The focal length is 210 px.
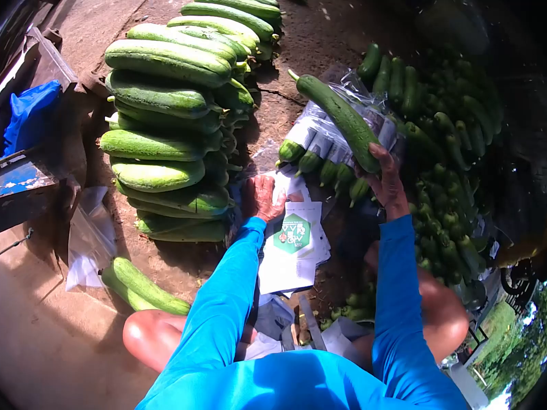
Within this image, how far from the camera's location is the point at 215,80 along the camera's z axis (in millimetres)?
232

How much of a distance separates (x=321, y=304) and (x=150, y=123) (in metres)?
0.768

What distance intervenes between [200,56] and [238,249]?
0.378 meters

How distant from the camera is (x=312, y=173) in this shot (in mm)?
579

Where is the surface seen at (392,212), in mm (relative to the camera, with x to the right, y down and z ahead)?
(229, 13, 358)

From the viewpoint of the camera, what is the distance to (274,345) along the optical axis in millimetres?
444

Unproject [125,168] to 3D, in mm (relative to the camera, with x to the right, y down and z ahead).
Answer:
(-280, -73, 322)

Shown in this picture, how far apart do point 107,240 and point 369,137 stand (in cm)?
78.8

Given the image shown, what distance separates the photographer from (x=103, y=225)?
514 mm

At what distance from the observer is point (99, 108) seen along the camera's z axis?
0.464m

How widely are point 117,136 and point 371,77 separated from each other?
0.720m

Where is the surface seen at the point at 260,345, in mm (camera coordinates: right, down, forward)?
(-27, 343, 427)

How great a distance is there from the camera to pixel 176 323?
35.3cm

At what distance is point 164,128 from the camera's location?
298 millimetres

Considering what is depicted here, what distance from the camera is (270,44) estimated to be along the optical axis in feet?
1.596

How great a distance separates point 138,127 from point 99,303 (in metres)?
0.762

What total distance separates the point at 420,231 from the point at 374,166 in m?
0.425

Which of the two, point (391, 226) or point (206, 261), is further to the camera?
point (206, 261)

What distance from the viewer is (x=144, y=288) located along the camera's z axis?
0.516 meters

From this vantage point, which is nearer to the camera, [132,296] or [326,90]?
[326,90]

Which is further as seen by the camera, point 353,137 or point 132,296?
point 132,296
